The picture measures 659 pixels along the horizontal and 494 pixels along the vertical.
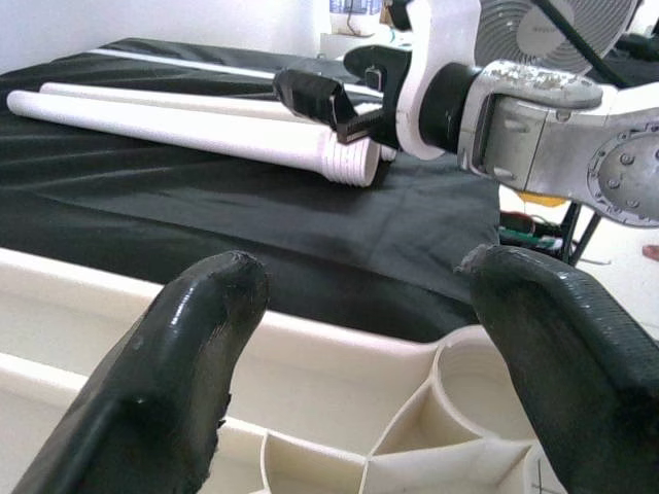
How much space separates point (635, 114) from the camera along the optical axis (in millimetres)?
175

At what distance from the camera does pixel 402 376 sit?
0.21 m

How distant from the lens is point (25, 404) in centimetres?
18.4

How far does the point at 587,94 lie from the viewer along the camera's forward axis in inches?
7.30

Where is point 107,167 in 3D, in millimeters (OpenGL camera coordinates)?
(-221, 78, -404)

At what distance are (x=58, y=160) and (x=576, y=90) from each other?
452 mm

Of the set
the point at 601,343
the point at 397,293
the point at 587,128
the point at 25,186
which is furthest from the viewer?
the point at 25,186

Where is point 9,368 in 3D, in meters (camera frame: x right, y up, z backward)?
(-0.155, -0.058, -0.198)

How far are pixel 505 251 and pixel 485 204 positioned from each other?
298 millimetres

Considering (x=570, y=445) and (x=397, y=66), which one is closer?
(x=570, y=445)

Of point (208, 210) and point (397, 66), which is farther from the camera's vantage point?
point (208, 210)

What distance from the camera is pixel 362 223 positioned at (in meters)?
0.33

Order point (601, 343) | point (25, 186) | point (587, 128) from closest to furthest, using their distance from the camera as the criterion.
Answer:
point (601, 343) → point (587, 128) → point (25, 186)

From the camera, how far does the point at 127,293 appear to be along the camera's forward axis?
0.23 meters

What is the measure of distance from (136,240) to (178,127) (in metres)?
0.15

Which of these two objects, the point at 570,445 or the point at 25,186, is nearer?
the point at 570,445

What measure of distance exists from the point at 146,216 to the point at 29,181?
14.9 centimetres

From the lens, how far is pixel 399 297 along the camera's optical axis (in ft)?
0.88

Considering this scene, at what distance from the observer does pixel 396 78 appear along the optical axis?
23.0 centimetres

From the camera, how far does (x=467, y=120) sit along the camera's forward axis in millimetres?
213

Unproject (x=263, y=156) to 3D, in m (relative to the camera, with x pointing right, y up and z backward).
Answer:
(-0.066, 0.083, -0.384)

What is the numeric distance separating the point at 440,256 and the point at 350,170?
0.337 ft

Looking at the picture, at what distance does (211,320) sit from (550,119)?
18.3 cm
